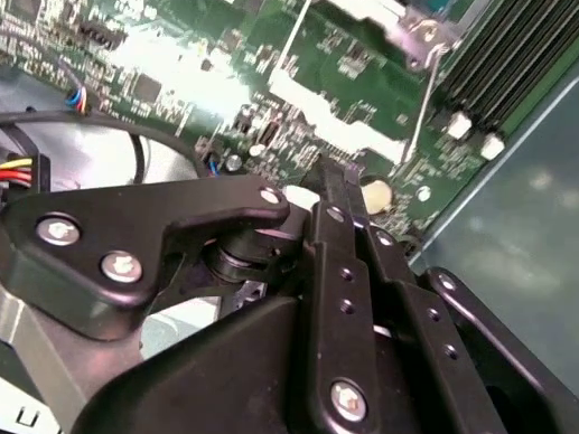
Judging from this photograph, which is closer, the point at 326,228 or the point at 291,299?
the point at 291,299

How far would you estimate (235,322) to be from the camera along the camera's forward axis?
77mm

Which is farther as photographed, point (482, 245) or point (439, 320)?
point (482, 245)

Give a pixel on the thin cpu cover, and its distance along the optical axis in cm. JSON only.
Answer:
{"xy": [379, 1], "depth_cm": 18.1}

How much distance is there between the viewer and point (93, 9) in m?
0.19

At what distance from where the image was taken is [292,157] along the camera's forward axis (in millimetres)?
224

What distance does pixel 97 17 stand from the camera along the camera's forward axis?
19.0 centimetres

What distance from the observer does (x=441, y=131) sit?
0.712 feet

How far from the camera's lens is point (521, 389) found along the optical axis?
9.5 cm

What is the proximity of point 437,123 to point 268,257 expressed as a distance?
0.399ft

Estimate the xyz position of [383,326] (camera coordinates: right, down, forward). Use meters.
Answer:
(0.021, 0.025, 0.101)

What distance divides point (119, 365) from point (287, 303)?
0.03 meters

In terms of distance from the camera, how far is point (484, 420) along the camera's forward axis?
0.07 m

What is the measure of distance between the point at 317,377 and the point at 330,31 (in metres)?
0.17

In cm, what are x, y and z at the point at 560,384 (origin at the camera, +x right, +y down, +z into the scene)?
(6.0, 3.7, 9.7)

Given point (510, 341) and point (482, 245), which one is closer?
point (510, 341)

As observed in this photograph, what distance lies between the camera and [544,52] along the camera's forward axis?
0.641ft

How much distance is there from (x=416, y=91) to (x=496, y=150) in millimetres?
46
